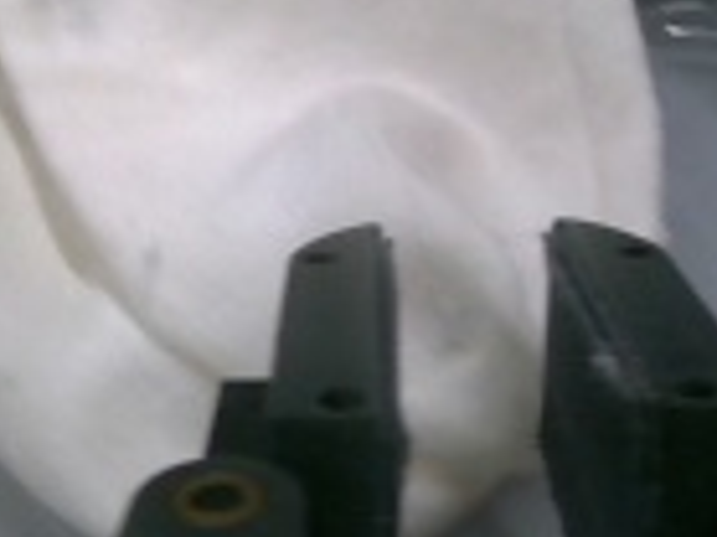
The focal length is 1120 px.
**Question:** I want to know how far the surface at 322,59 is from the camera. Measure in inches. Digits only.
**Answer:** 4.5

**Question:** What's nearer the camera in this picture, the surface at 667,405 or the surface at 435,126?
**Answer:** surface at 667,405

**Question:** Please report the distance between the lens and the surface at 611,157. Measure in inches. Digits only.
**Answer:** 4.4

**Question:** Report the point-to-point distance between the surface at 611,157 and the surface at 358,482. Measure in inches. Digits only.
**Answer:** 2.2

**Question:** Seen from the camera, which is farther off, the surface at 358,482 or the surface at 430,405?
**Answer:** surface at 430,405

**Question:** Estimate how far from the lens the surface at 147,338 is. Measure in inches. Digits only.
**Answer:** 4.2

